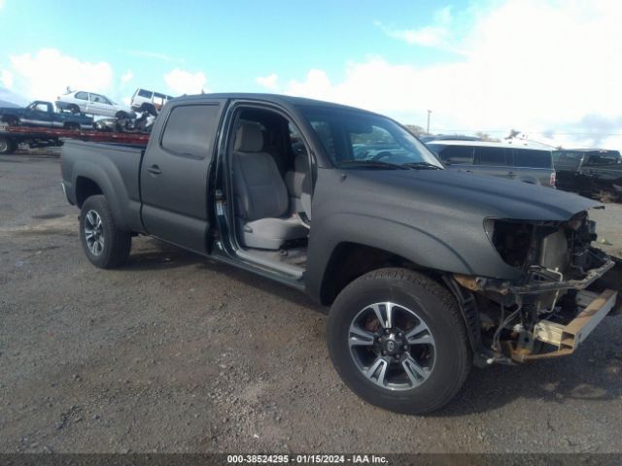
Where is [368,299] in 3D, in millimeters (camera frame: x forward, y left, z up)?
(2912, -356, -410)

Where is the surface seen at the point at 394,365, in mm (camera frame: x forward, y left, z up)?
(2936, -516, -824)

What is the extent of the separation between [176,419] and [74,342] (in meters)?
1.36

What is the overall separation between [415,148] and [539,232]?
1725 millimetres

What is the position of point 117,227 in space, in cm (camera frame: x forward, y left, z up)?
(493, 202, 6)

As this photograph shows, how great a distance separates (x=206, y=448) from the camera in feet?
8.31

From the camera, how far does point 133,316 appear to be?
161 inches

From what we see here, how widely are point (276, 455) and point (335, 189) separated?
1637mm

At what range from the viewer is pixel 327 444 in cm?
261

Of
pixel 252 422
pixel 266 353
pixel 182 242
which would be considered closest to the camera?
pixel 252 422

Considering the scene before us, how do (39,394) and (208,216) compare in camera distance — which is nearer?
(39,394)

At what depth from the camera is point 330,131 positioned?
144 inches

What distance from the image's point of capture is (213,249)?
13.4ft

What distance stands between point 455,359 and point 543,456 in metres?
0.71

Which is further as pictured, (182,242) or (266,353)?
(182,242)

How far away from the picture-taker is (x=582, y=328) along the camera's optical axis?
2549 mm

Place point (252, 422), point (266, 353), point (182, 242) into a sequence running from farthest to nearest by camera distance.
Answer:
point (182, 242)
point (266, 353)
point (252, 422)

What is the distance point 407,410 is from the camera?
2.82 meters

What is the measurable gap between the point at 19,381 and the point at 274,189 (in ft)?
8.53

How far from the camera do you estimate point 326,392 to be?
10.2 ft

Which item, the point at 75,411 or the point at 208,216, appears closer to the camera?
the point at 75,411

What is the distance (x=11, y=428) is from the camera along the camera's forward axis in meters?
2.59

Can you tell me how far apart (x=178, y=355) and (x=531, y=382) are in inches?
99.9
